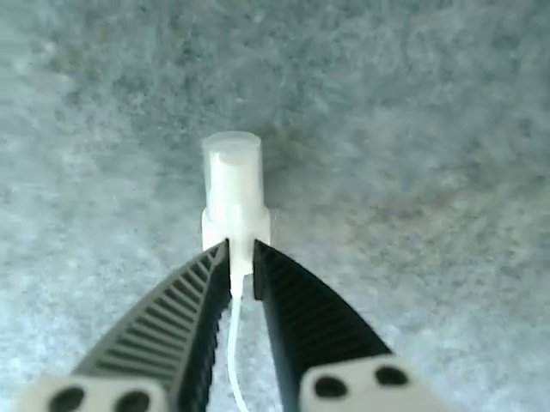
Give the depth of pixel (x=440, y=229) relative to the camera. (in millimeters) Tell me briefly.
Maybe 157 millimetres.

Depth estimate for pixel (x=439, y=99), please. (in millimeters) Tell me briefly.
The camera is 137 millimetres from pixel (x=439, y=99).

camera to pixel (x=471, y=38) distance pls
(in millimeters) Tell me briefly.
Close to 130 millimetres.

I want to know how far pixel (x=312, y=361) is from the camera. (in millimeters) Tell me briefly.
Looks like 84 millimetres.

